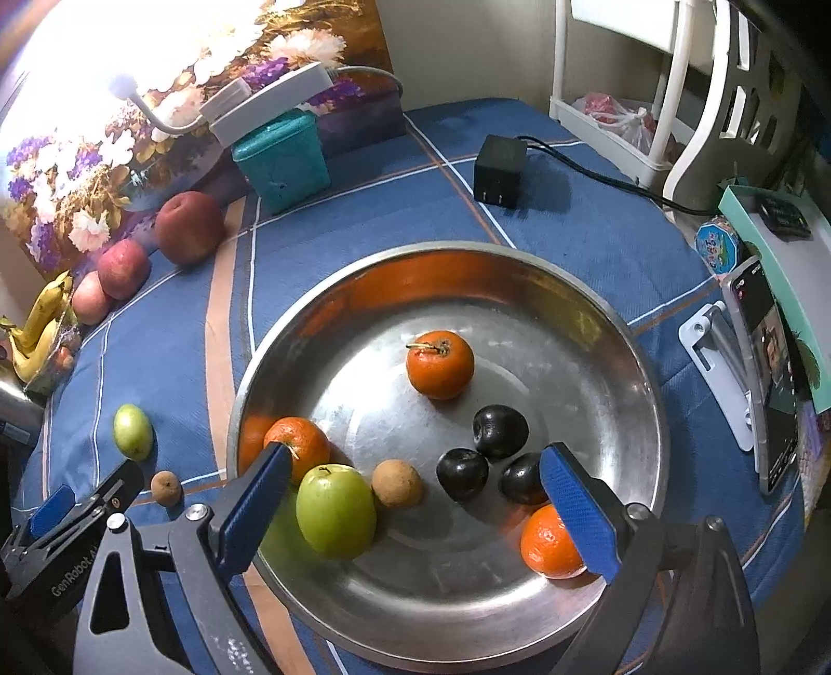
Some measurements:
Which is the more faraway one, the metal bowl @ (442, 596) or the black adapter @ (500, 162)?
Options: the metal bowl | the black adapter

the black adapter

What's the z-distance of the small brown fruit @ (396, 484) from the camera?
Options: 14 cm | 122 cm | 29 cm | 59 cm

14 cm

